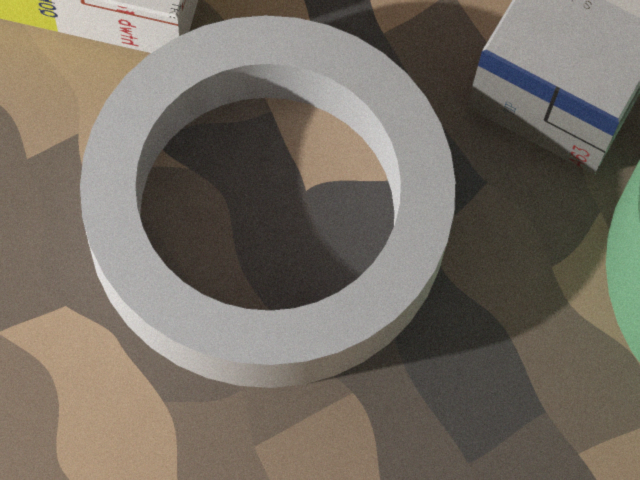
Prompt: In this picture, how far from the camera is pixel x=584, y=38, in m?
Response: approx. 0.521 m

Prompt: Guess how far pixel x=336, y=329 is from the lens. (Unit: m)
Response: approx. 0.506 m

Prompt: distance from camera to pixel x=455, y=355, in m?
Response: approx. 0.530 m

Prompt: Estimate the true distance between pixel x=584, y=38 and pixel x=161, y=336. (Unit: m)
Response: approx. 0.148 m

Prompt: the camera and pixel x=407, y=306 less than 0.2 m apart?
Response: no

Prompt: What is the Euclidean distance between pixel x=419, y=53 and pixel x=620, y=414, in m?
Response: approx. 0.127 m

